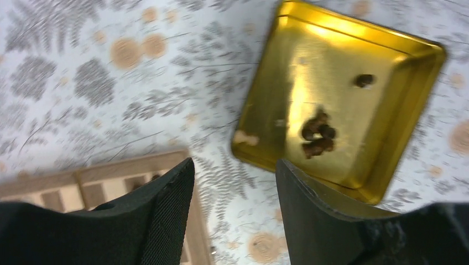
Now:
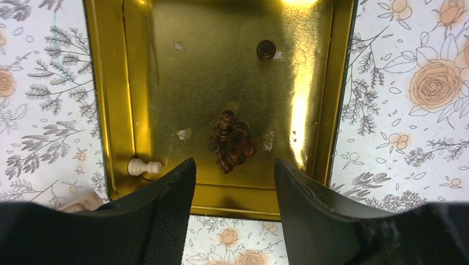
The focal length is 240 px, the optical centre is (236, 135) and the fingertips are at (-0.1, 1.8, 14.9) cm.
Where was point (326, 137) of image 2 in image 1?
[386, 154]
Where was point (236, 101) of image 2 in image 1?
[329, 109]
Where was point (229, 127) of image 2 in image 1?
[322, 125]
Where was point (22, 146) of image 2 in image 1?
[146, 97]
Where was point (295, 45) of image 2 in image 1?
[382, 84]
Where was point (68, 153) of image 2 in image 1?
[180, 113]
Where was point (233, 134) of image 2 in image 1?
[327, 131]
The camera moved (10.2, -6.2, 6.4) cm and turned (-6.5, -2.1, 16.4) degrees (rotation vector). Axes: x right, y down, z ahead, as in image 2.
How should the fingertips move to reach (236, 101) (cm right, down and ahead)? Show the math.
In image 1: (329, 109)
Lens distortion: small
With the camera's turn undone = (329, 109) rotated by (6.5, 2.1, -16.4) degrees = (326, 53)
Parallax in x = 326 - 236 = 90 px
Pixels from centre = 326 - 236 = 90 px
Depth = (focal length · move right - pixels from centre · move ahead) / parallax = (240 · 10.2 - 90 · 6.4) / 90 = (2448 - 576) / 90 = 1872 / 90 = 20.8 cm
Right of the camera = (x - centre x) · depth / focal length = (236 - 236) · 20.8 / 240 = 0.0 cm
Down from the camera = (y - centre y) · depth / focal length = (101 - 135) · 20.8 / 240 = -2.9 cm
Offset = (right, down, depth) - fingertips = (0.0, -2.9, 20.8) - (-0.1, 1.8, 14.9) = (0.1, -4.7, 5.9) cm
Between the fingers? no
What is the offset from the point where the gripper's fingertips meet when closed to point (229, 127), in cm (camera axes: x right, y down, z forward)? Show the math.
In image 1: (322, 125)
Lens distortion: small
With the camera's turn undone = (322, 125) rotated by (6.5, 2.1, -16.4) degrees = (323, 71)
Parallax in x = 323 - 229 = 94 px
Pixels from centre = 323 - 236 = 87 px
Depth = (focal length · move right - pixels from centre · move ahead) / parallax = (240 · 10.2 - 87 · 6.4) / 94 = (2448 - 556.8) / 94 = 1891.2 / 94 = 20.1 cm
Right of the camera = (x - centre x) · depth / focal length = (229 - 236) · 20.1 / 240 = -0.6 cm
Down from the camera = (y - centre y) · depth / focal length = (127 - 135) · 20.1 / 240 = -0.7 cm
Offset = (right, down, depth) - fingertips = (-0.6, -0.7, 20.1) - (-0.1, 1.8, 14.9) = (-0.5, -2.5, 5.2) cm
Between the fingers? no
